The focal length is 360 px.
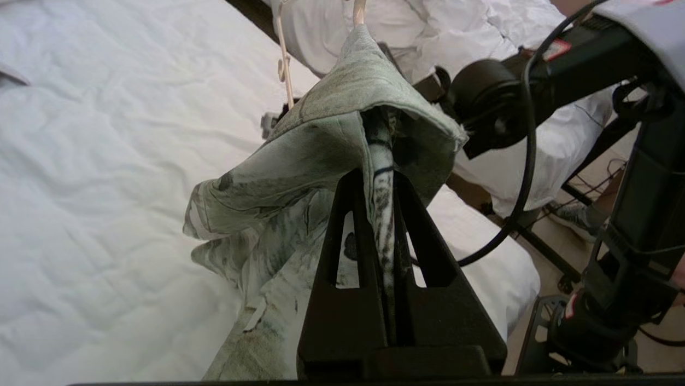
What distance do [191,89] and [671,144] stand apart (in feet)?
2.368

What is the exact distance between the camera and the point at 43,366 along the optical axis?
14.68 inches

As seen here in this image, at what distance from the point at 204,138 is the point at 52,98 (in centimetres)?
24.9

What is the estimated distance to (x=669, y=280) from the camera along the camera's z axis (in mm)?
421

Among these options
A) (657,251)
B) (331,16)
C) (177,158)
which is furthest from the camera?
(331,16)

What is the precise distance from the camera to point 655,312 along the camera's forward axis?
1.473 ft

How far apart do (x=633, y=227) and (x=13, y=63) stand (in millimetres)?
964

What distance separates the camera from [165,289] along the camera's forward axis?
0.457 metres

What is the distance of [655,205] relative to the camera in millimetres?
379

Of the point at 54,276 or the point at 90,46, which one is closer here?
the point at 54,276

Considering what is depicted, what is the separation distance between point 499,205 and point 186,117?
1.079 m

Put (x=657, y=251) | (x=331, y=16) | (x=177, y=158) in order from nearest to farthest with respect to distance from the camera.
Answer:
(x=657, y=251)
(x=177, y=158)
(x=331, y=16)

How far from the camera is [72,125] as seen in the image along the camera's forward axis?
56.5 cm

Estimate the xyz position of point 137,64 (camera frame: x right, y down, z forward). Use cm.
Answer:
(-39.9, -25.0, 68.6)

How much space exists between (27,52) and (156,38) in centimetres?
21.8

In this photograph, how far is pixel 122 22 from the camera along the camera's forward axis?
732mm

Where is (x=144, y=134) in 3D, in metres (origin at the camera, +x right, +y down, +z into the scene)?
(-0.337, -0.099, 0.598)

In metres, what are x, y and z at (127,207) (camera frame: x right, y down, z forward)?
(-0.306, 0.021, 0.500)

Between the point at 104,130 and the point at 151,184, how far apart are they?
0.138 m

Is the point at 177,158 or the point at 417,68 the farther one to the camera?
the point at 417,68

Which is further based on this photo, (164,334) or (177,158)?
(177,158)

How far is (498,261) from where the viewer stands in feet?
2.092

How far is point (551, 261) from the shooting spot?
153.1cm
